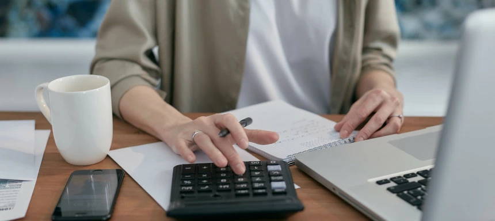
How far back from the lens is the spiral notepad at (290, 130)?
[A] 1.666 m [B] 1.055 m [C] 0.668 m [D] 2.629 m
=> [B]
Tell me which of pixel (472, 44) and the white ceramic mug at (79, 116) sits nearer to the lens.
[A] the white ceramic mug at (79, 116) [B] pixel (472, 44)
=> [B]
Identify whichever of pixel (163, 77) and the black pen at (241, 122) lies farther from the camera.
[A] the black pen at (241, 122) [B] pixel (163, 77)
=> [B]
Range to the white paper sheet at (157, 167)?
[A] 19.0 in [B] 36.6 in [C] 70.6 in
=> [B]
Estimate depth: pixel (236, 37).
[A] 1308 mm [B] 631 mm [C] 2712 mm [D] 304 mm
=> [A]
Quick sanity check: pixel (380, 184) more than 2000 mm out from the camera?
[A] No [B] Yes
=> [A]
